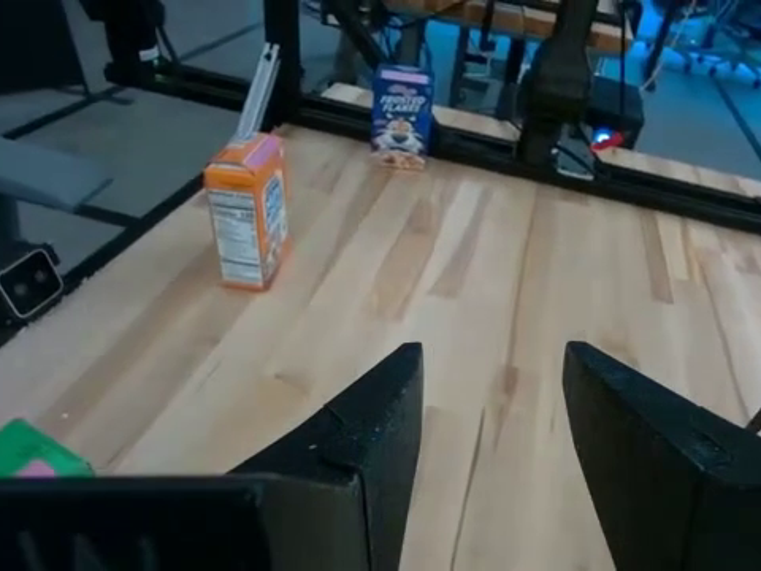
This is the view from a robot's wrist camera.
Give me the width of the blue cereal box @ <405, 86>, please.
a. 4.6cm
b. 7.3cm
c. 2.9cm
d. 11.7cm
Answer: b.
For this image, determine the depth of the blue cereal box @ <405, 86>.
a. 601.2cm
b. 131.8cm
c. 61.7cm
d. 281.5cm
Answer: c.
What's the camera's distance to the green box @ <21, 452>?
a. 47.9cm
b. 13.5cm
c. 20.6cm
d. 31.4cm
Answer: c.
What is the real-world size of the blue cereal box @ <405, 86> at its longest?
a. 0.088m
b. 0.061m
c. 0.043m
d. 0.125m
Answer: d.
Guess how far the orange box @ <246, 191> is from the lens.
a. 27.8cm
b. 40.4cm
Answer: b.
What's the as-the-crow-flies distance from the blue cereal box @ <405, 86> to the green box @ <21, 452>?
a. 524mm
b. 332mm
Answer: a.
